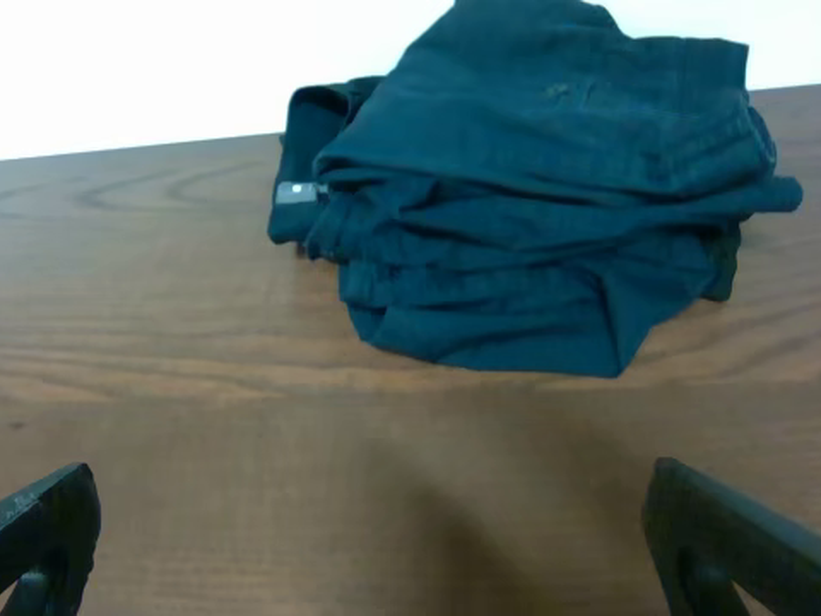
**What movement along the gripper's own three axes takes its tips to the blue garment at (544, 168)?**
9.8 cm to the right, 1.2 cm up and 24.3 cm forward from the fingertips.

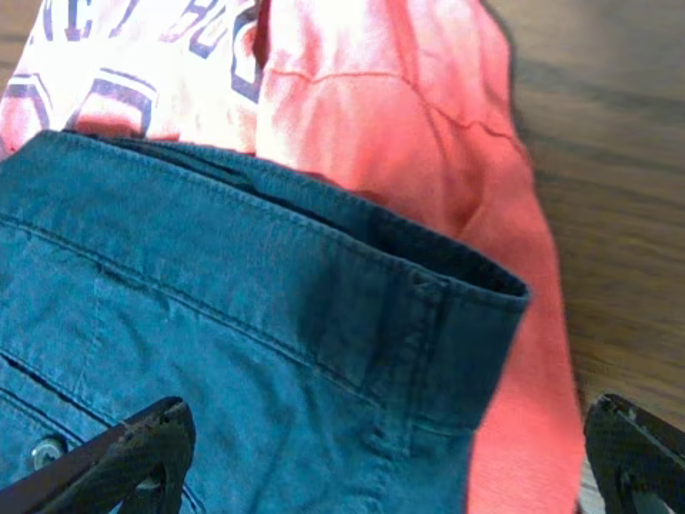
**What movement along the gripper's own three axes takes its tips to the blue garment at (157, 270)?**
7.7 cm to the left, 0.2 cm up and 6.4 cm forward from the fingertips.

